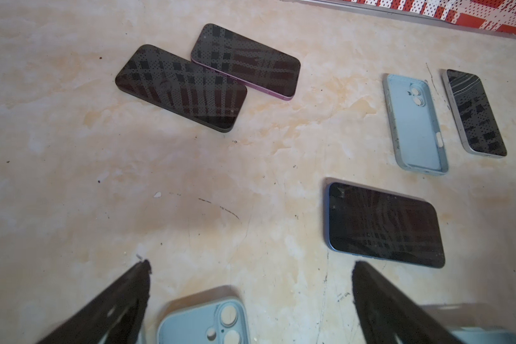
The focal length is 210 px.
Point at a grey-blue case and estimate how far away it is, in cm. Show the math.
Pixel: (419, 147)
Edges: (405, 76), (424, 173)
Apparent size = sqrt((424 - 405)^2 + (173 - 76)^2) = 99 px
Actual size: about 15.5 cm
Distance from the camera = focal length * actual size / apparent size = 210 * 15.5 / 99 = 32.9 cm
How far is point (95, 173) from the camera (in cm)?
21.4
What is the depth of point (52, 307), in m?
0.172
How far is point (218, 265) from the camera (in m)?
0.205
